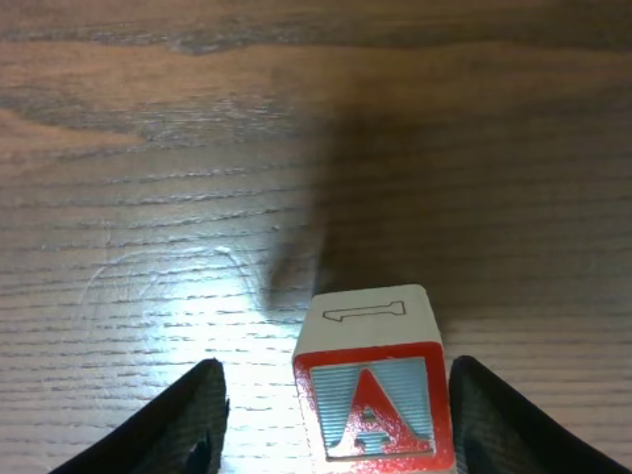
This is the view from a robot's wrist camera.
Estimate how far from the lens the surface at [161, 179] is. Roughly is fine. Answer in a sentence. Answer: The z-distance from the camera to the surface at [161, 179] is 0.11 meters.
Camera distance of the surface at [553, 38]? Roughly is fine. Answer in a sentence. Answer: Judging by eye, the surface at [553, 38] is 0.09 meters from the camera.
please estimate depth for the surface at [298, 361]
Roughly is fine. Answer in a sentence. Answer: The distance between the lens and the surface at [298, 361] is 0.09 meters.
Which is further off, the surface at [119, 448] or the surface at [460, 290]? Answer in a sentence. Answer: Of the surface at [119, 448] and the surface at [460, 290], the one sitting further away is the surface at [460, 290].
